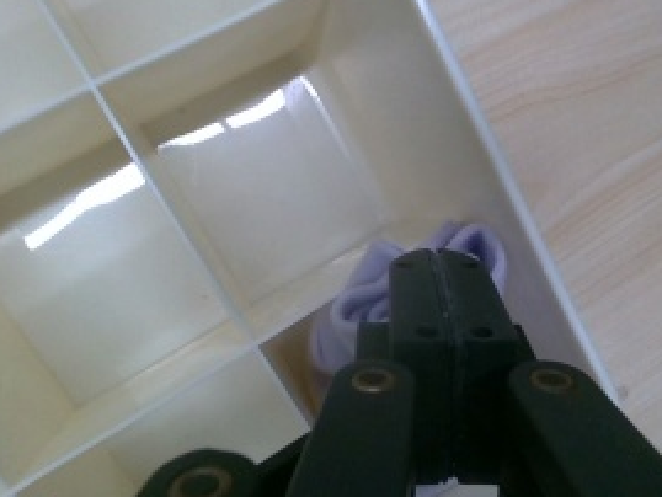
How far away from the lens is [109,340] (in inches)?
6.30

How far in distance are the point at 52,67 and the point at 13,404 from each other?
0.089m

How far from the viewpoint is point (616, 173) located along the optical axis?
189 millimetres

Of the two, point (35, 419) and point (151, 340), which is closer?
point (35, 419)

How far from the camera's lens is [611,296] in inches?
7.56

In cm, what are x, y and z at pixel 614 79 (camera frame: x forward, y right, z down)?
(18.7, 10.3, -6.2)

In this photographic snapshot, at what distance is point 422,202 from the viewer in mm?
149

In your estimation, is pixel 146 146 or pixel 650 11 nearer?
pixel 146 146

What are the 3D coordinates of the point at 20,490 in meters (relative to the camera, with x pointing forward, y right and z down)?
(0.116, -0.064, 0.051)

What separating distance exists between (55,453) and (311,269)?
0.082 m

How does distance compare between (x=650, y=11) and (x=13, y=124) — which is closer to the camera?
(x=13, y=124)

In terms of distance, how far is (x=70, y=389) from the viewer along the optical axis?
6.26 inches

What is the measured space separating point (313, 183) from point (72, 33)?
0.077 m

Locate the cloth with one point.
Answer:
[353, 311]

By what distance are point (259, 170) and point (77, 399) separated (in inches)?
3.33

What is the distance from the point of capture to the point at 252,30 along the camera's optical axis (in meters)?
0.129

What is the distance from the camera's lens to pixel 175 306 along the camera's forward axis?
0.534 feet

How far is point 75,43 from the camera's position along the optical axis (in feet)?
0.501
